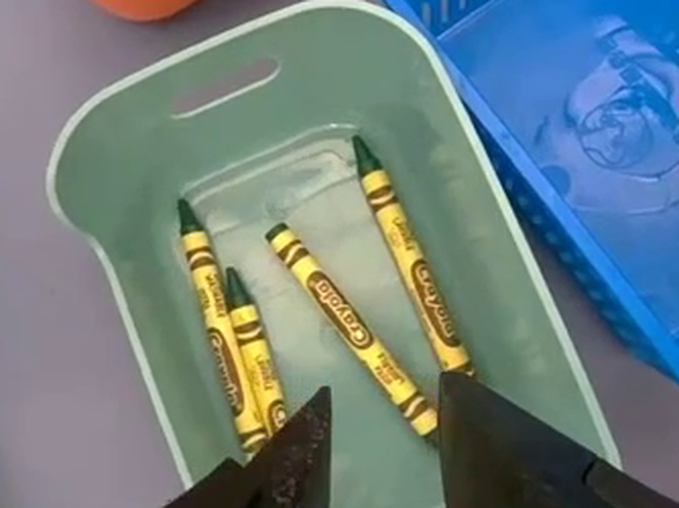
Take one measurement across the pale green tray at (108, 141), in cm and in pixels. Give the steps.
Actual span ≈ 10.6 cm
Opposite edges: (162, 429), (531, 253)
Span in pixels = √((531 − 162)² + (429 − 253)²) = 409 px
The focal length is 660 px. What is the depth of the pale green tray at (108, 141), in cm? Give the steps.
Depth = focal length × actual span ÷ span in pixels = 660 × 10.6 ÷ 409 = 17.1 cm
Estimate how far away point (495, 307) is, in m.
0.179
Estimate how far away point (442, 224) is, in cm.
19.8
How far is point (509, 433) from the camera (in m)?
0.081
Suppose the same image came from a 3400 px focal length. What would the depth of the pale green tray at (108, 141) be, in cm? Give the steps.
Depth = focal length × actual span ÷ span in pixels = 3400 × 10.6 ÷ 409 = 88.1 cm
